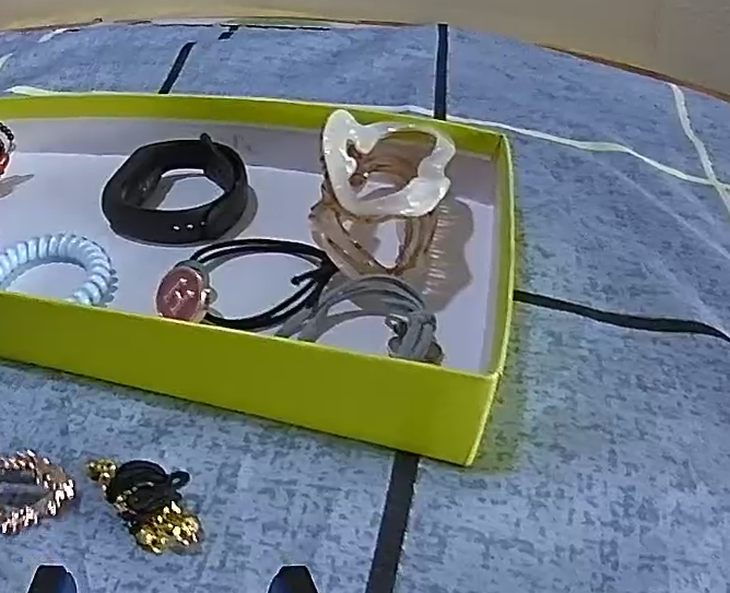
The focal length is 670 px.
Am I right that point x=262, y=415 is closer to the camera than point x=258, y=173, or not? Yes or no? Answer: yes
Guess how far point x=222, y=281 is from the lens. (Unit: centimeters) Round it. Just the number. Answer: 23
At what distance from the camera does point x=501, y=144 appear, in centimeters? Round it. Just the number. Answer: 27
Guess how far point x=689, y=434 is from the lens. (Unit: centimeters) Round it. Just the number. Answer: 20
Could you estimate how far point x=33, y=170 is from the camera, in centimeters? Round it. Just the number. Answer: 30
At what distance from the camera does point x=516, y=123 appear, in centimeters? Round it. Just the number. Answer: 37
